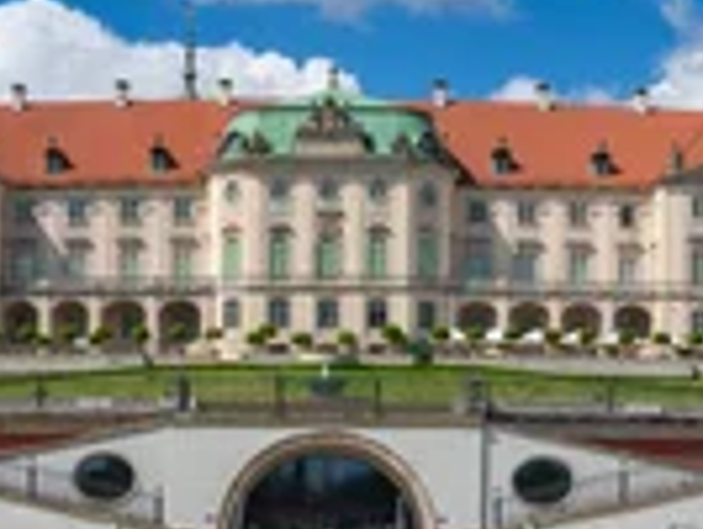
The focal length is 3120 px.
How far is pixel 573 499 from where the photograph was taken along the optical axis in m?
80.3

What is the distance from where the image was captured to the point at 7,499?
77521mm

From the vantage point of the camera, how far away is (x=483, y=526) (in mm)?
80464

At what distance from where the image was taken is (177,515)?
79.6 meters

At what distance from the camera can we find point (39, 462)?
7940 cm
